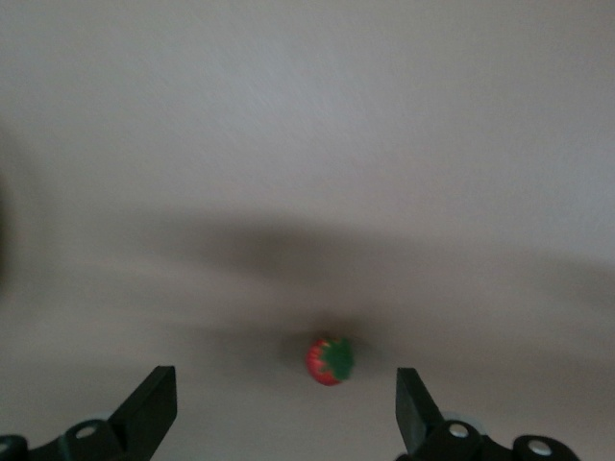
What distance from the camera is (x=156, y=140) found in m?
0.231

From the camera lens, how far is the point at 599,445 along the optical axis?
0.286m

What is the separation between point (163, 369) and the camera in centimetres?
14.3

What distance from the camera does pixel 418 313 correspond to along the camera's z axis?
25.9cm

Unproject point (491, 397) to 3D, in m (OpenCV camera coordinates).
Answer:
(0.134, 0.121, 0.274)

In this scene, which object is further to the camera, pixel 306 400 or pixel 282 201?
pixel 306 400

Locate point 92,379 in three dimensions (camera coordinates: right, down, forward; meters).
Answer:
(-0.151, 0.100, 0.255)

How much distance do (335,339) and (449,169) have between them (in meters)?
0.136

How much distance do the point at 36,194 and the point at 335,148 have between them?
0.191m

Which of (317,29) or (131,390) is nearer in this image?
(317,29)

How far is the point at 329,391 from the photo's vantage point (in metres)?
0.266

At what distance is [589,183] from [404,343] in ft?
0.545

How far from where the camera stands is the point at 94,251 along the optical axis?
0.240 m

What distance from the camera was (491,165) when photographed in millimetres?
244

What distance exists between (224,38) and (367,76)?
0.090 metres

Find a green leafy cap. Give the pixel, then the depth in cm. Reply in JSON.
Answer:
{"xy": [329, 360], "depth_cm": 23.8}

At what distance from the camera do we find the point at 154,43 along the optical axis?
0.221 meters
